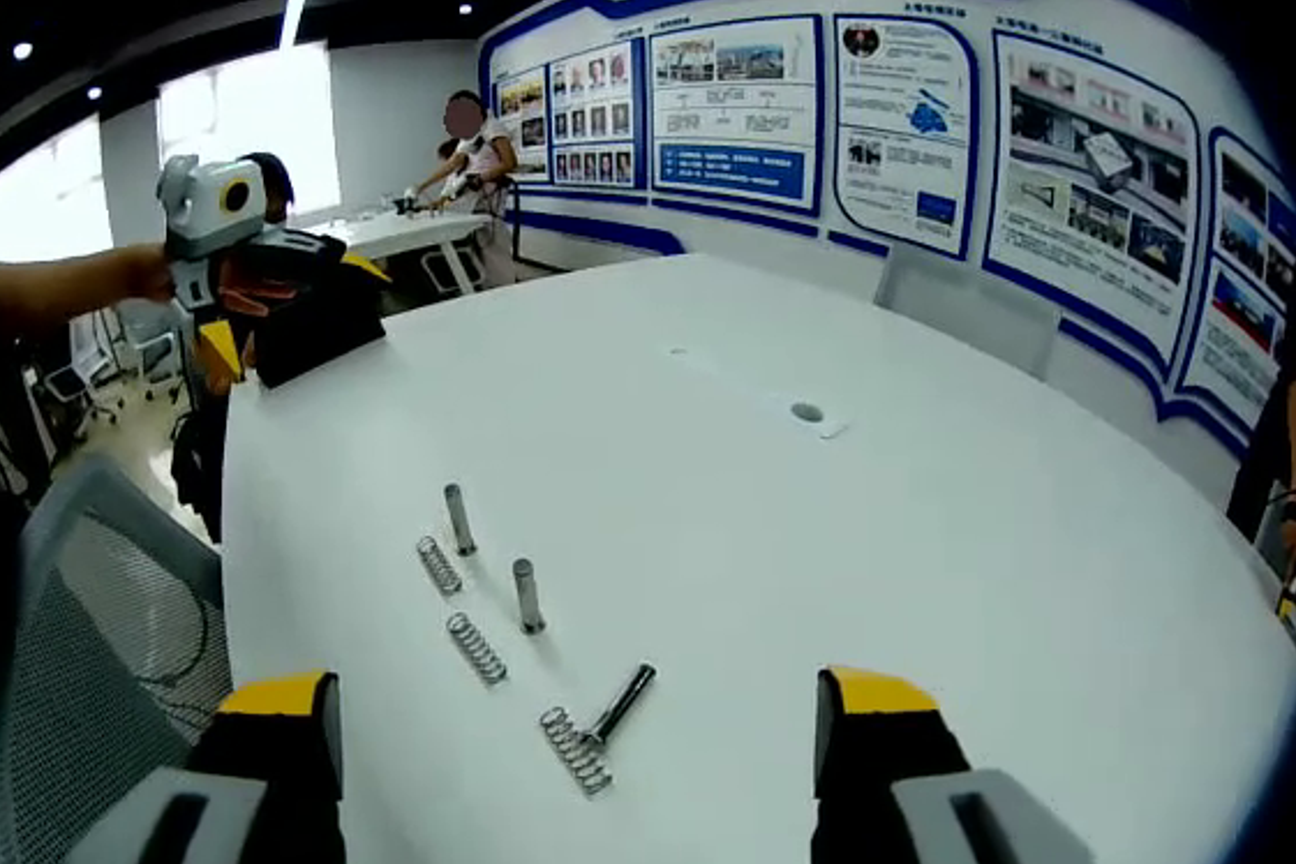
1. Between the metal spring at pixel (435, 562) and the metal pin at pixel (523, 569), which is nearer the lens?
the metal pin
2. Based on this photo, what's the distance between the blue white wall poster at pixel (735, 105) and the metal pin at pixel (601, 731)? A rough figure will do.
274 centimetres
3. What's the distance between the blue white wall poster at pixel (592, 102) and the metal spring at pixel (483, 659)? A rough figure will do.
360 centimetres
